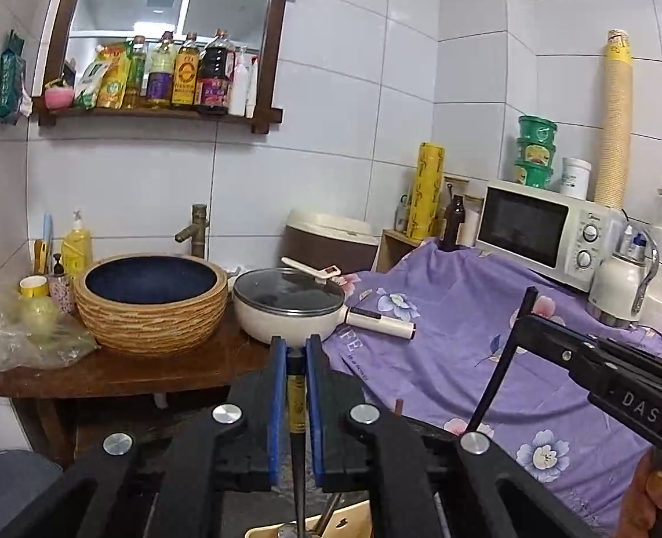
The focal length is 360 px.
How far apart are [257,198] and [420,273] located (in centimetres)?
60.4

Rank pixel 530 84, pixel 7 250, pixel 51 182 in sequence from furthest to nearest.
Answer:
pixel 530 84 > pixel 51 182 > pixel 7 250

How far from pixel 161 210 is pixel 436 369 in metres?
0.91

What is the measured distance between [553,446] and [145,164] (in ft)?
4.41

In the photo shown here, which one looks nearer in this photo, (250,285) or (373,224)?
(250,285)

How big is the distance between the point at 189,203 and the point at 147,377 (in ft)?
1.89

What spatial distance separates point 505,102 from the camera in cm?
108.4

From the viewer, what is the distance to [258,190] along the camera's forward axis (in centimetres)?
112.9

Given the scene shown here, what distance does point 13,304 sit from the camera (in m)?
0.54

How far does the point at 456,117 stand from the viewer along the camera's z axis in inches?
50.78

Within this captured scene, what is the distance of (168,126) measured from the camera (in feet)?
3.00

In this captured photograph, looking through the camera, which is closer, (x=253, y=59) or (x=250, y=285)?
(x=250, y=285)

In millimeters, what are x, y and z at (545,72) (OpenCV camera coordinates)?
(924, -799, 1120)

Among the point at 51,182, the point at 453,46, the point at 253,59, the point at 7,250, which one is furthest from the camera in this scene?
the point at 453,46

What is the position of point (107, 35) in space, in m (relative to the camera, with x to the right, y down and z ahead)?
(-0.639, -0.684, 0.718)

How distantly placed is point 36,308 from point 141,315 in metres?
0.29

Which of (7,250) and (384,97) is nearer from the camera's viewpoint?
(7,250)

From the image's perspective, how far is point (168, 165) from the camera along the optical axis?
953 millimetres

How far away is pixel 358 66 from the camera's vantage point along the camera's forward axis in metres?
1.16

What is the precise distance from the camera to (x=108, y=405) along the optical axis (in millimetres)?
795

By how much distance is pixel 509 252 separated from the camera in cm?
105.5

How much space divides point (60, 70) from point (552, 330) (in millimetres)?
1158

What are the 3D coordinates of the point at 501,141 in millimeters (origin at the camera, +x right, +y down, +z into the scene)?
(631, -453, 1130)
